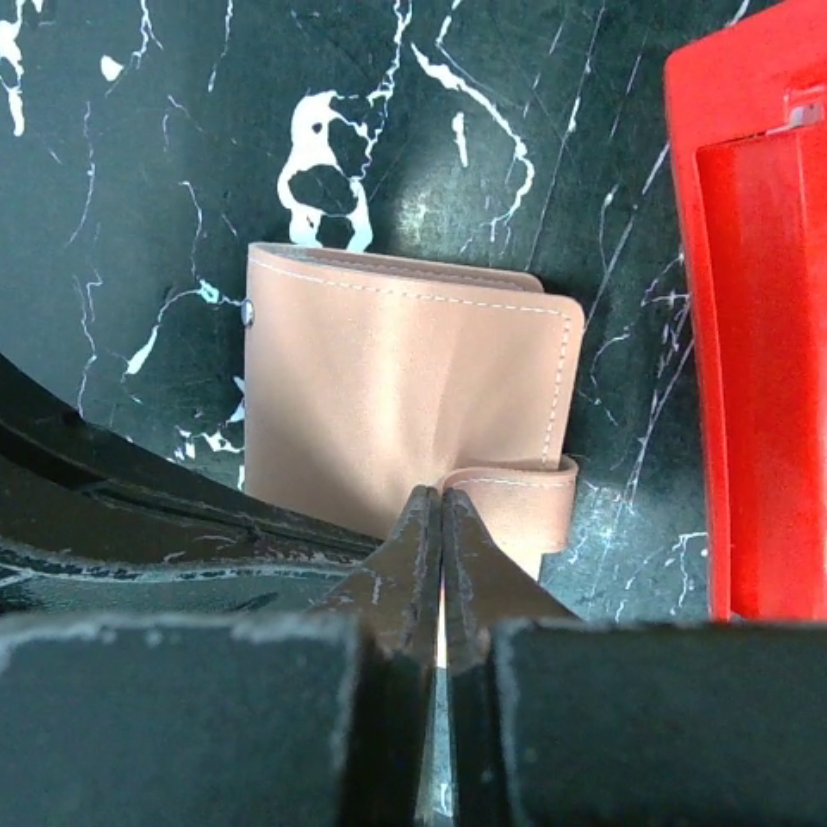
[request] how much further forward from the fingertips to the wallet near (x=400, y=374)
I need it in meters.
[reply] 0.025 meters
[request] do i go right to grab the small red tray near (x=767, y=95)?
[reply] yes
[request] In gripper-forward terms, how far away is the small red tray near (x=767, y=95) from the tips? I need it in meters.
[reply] 0.011 meters
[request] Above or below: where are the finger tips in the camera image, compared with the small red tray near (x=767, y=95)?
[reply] below
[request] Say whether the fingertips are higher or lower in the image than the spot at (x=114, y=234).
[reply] lower
